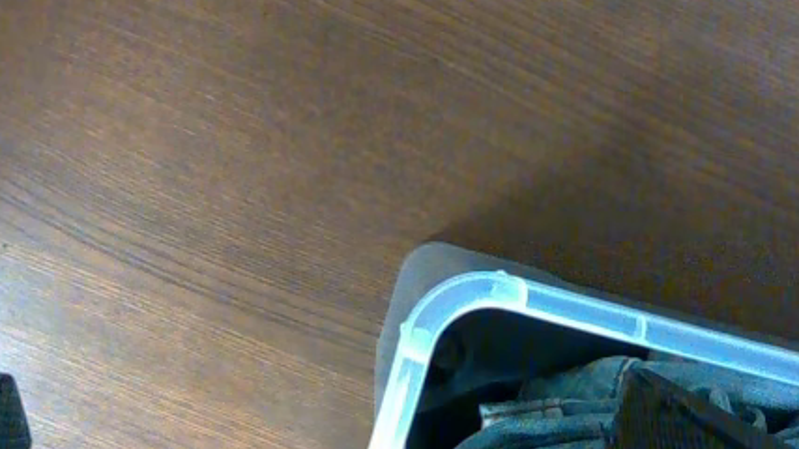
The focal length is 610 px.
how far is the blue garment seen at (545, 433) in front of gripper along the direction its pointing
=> About 3.5 in
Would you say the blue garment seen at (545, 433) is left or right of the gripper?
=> Right
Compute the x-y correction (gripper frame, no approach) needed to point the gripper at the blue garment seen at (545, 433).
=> 3.2 in right and 4.1 in down
